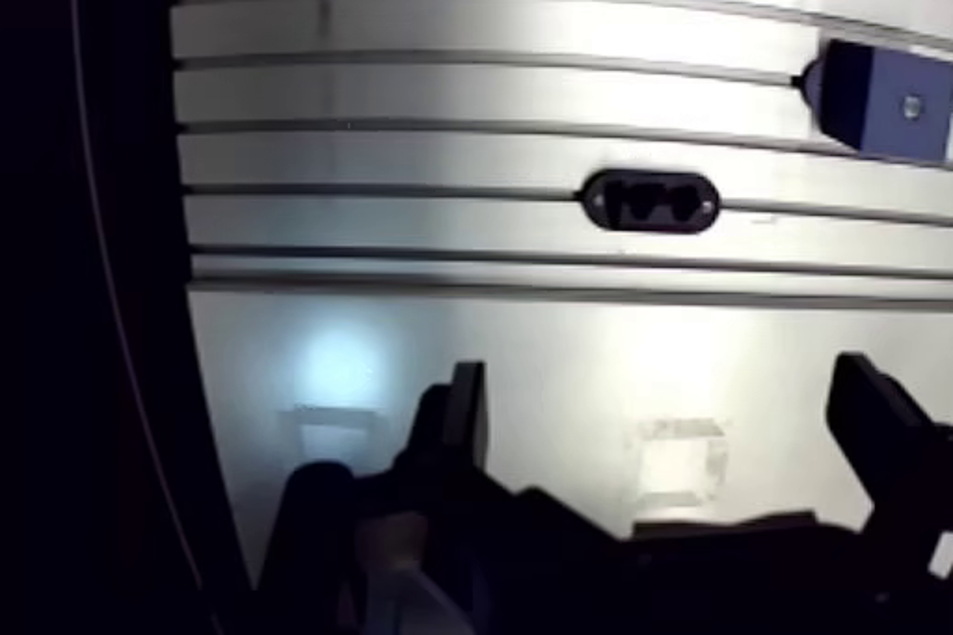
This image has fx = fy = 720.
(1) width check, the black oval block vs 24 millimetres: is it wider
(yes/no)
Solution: yes
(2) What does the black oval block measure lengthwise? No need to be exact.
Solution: 110 millimetres
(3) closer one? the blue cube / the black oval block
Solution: the blue cube
